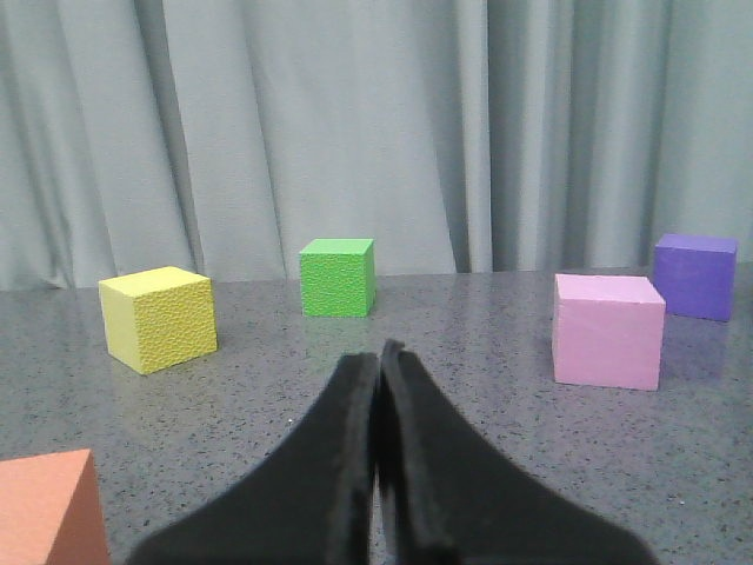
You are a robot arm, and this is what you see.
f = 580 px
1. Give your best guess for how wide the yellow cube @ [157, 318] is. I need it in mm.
A grasp on the yellow cube @ [157, 318] requires a jaw opening of about 87 millimeters.
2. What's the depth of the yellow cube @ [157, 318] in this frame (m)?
From where the picture was taken, the yellow cube @ [157, 318] is about 0.42 meters away.
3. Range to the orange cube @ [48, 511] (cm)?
The orange cube @ [48, 511] is at a depth of 18 centimeters.
